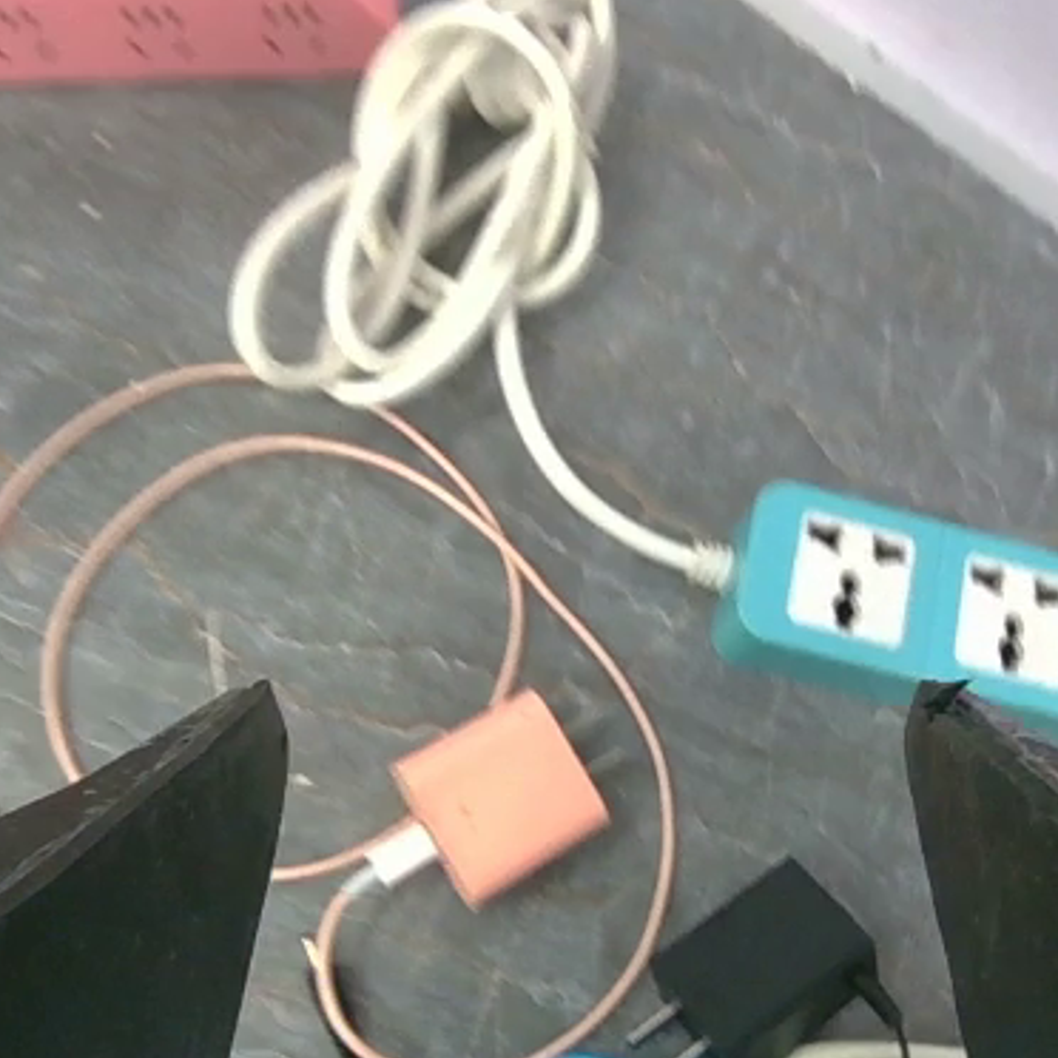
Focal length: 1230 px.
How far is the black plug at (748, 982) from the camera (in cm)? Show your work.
Real span: about 5.2 cm
Opposite edges: (687, 1035), (841, 904)
Apparent span = sqrt((841 - 687)^2 + (1035 - 904)^2) = 202 px
Depth = focal length * real span / apparent span = 1230 * 5.2 / 202 = 31.7 cm
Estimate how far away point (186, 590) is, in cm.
35.1
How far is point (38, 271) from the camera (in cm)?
37.4
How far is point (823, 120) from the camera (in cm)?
43.4
